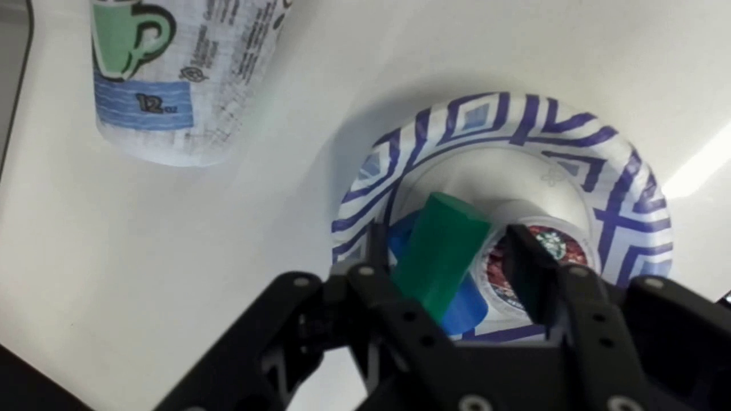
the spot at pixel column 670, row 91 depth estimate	19.6 centimeters
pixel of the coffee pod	column 563, row 242
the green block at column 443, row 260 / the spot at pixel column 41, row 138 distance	25.8 centimeters
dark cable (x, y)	No dark cable visible
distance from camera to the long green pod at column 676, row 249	No long green pod in this image
